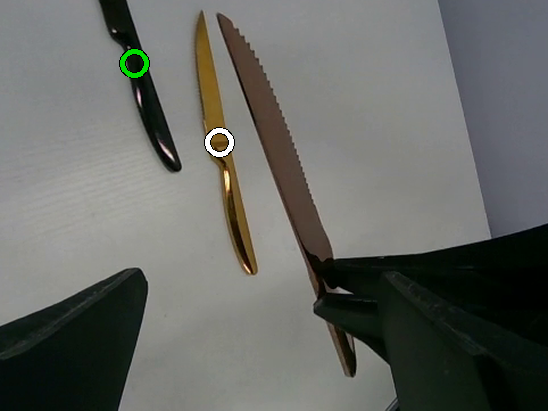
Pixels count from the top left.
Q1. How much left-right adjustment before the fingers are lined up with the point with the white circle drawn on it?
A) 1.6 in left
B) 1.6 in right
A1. A

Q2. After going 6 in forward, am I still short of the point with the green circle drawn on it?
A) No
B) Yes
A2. B

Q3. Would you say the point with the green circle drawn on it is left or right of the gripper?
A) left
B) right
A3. A

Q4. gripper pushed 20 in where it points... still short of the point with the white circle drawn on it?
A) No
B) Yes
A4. A

